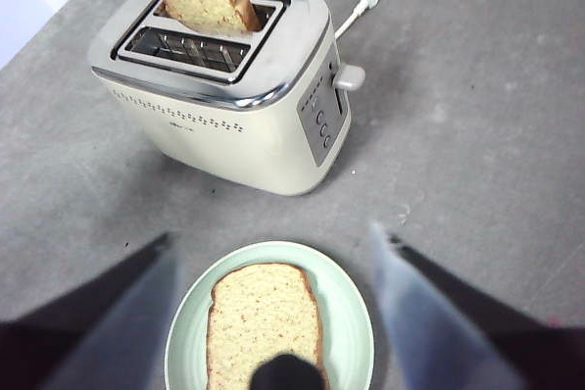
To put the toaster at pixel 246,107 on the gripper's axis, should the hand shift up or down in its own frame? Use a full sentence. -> In the tool frame, the vertical direction toward the toaster at pixel 246,107 is down.
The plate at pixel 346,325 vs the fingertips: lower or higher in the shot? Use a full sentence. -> In the shot, the plate at pixel 346,325 appears lower than the fingertips.
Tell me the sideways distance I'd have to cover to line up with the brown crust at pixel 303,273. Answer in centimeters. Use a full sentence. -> With respect to the gripper tips, the lateral displacement of the brown crust at pixel 303,273 is 2.5 centimeters right.
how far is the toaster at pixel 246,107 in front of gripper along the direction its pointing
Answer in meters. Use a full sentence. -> The axial distance from the jaws to the toaster at pixel 246,107 is 0.253 meters.
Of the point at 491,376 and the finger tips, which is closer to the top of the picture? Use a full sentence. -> The finger tips are closer to the top edge than the point at 491,376.
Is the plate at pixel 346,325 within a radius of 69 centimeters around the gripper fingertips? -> yes
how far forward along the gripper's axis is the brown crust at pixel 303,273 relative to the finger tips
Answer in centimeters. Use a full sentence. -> Depth-wise, along the approach, the brown crust at pixel 303,273 lies in front of the fingers by 26.1 centimeters.
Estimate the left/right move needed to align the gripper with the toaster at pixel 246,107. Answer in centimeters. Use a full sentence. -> The left/right displacement of the toaster at pixel 246,107 relative to the tool tip is 2.7 centimeters left.
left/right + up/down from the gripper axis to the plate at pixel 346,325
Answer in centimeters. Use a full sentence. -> The alignment correction needed for the plate at pixel 346,325 in the end effector's frame is 6.4 centimeters right and 23.0 centimeters down.
